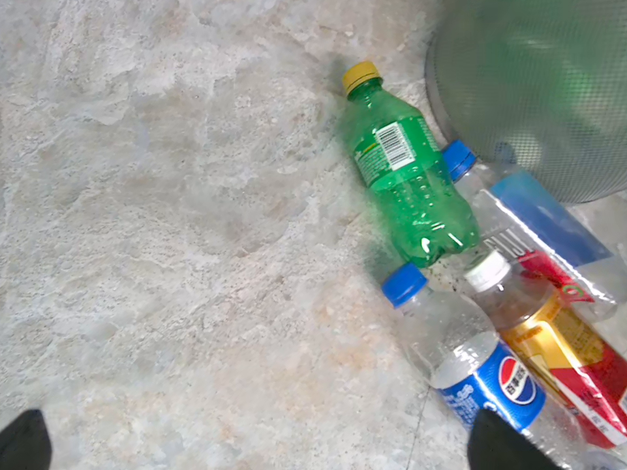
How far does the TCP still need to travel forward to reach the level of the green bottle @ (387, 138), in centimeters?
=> 24.3
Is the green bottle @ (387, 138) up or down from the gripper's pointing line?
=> down
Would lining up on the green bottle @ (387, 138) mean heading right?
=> Yes
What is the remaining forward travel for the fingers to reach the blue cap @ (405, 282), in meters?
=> 0.185
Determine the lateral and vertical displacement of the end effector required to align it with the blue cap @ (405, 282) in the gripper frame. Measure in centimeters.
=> right by 10.7; down by 11.6
